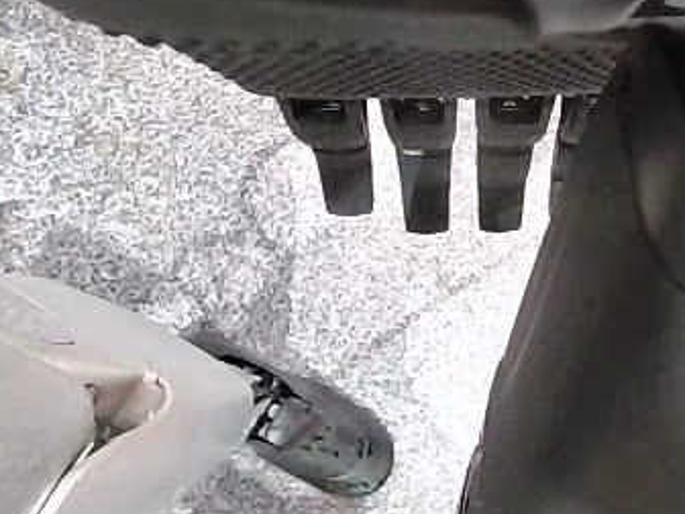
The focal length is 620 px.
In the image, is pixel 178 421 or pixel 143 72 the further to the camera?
pixel 143 72

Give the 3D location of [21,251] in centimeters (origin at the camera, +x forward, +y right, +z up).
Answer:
(49.3, -22.4, 0.2)

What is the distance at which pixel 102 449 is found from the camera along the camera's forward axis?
0.574 ft

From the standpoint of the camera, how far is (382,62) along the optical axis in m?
0.087

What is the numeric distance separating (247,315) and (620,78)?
460 mm

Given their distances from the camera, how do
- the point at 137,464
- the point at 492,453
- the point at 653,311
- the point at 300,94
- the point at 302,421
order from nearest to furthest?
1. the point at 653,311
2. the point at 492,453
3. the point at 300,94
4. the point at 137,464
5. the point at 302,421

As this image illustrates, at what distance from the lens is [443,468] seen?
49.2cm

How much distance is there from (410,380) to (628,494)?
0.449m

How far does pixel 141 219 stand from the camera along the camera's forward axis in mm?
505

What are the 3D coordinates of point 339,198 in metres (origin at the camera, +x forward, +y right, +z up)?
(0.184, -0.001, 0.017)

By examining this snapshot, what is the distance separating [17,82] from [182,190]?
138 mm

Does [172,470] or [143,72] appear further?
[143,72]

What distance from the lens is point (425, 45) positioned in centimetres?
6.3

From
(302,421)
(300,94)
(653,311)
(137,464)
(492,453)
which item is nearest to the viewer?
(653,311)

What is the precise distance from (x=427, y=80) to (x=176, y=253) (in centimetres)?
43.4

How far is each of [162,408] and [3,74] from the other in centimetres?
40.4

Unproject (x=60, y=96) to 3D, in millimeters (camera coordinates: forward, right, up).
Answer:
(514, -207, 119)

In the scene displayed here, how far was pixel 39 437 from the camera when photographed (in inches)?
6.15

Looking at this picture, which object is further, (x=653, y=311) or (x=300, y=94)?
(x=300, y=94)

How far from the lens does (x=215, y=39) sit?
0.068 meters

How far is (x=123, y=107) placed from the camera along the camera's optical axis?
0.518 metres

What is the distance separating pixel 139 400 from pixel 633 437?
0.170 m

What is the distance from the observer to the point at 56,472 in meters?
0.162
